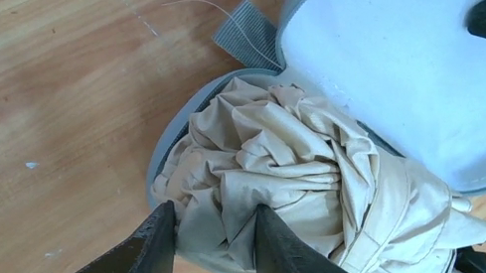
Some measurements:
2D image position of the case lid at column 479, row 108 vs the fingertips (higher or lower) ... higher
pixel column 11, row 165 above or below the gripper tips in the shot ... above
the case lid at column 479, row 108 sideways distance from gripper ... 126 mm right
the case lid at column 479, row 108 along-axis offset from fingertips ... 69 mm
